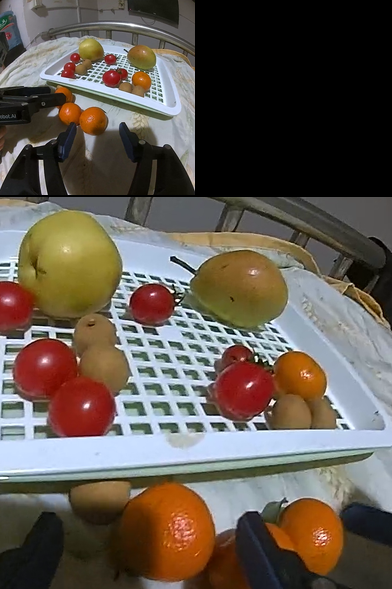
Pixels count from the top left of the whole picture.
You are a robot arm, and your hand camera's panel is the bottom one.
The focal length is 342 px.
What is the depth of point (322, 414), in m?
0.195
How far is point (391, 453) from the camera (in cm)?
25.2
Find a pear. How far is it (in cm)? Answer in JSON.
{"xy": [240, 288], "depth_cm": 24.5}
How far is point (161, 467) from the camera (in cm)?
13.1
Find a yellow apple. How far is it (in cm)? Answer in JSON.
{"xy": [69, 271], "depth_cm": 17.3}
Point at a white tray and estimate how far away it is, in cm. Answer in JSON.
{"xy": [154, 453], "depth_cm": 12.9}
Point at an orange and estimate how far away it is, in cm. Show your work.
Position in the image: (166, 531)
Opposite edges: (117, 521), (215, 543)
Apparent size = sqrt((215 - 117)^2 + (543 - 521)^2) = 100 px
Actual size: about 3.7 cm
Depth = focal length * actual size / apparent size = 342 * 3.7 / 100 = 12.7 cm
